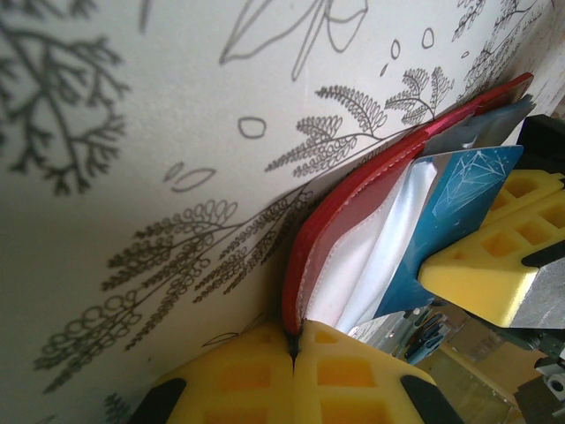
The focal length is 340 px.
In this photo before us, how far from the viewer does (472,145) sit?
0.117m

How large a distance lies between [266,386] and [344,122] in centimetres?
5.1

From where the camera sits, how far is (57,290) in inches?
1.44

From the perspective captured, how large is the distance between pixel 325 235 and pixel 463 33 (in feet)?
0.196

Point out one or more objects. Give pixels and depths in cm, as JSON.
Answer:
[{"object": "blue credit card", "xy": [459, 187], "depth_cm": 11.4}]

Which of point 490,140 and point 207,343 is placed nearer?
point 207,343

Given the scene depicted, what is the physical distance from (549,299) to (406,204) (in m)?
0.079

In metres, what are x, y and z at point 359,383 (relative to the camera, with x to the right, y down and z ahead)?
(0.015, 0.035, 0.069)

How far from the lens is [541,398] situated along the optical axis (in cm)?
86.9

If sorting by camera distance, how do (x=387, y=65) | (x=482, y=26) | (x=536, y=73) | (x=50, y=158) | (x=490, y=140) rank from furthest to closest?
1. (x=536, y=73)
2. (x=490, y=140)
3. (x=482, y=26)
4. (x=387, y=65)
5. (x=50, y=158)

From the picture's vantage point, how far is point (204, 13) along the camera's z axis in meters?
0.032

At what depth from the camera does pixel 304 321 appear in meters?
0.086

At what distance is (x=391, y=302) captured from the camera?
0.484ft

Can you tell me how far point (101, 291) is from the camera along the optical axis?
0.136 ft

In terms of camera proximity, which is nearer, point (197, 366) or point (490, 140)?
point (197, 366)

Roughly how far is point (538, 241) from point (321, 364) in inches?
4.12

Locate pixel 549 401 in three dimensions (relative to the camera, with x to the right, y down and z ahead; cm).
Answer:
(64.7, 46.3, 83.7)

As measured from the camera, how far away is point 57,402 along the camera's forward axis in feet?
0.152
